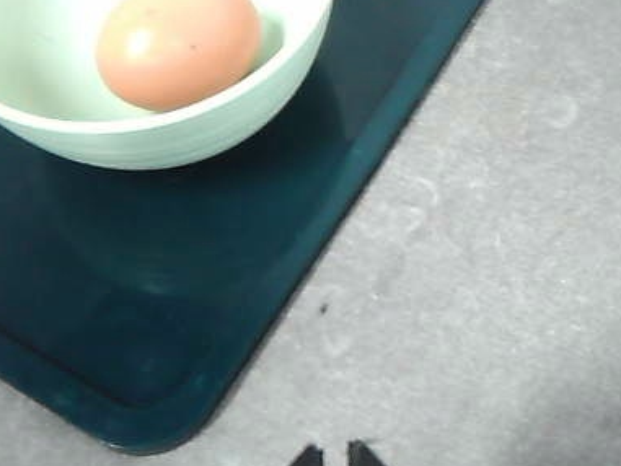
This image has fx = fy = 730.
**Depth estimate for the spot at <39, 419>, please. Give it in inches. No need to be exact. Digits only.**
9

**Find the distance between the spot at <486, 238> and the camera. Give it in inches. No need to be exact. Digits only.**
10

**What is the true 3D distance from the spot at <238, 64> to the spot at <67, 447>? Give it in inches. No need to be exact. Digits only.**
5

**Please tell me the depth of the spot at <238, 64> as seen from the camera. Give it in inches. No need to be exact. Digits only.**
10

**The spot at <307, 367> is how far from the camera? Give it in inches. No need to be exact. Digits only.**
9

